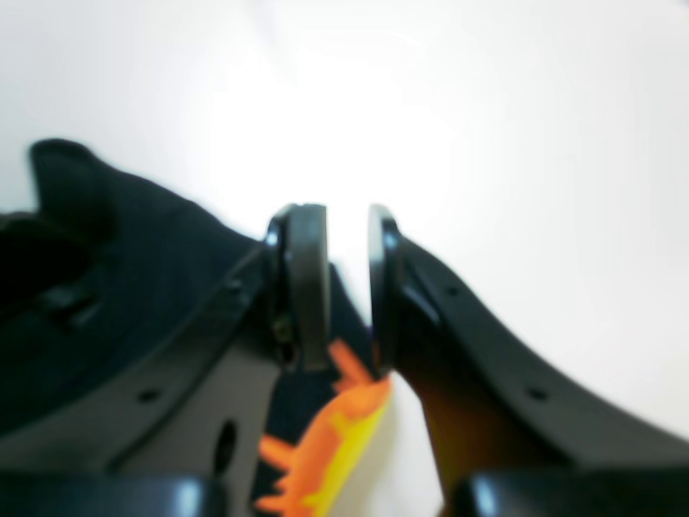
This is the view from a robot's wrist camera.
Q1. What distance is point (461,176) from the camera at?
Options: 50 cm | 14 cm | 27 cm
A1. 27 cm

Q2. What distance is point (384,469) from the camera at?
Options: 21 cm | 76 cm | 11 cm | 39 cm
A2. 21 cm

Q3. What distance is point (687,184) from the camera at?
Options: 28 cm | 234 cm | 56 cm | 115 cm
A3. 28 cm

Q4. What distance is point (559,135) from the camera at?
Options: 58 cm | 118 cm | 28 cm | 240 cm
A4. 28 cm

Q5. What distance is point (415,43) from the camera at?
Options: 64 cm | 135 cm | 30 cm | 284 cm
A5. 30 cm

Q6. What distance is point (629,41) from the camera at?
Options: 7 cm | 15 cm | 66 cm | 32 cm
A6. 32 cm

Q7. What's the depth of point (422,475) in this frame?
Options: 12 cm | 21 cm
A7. 21 cm

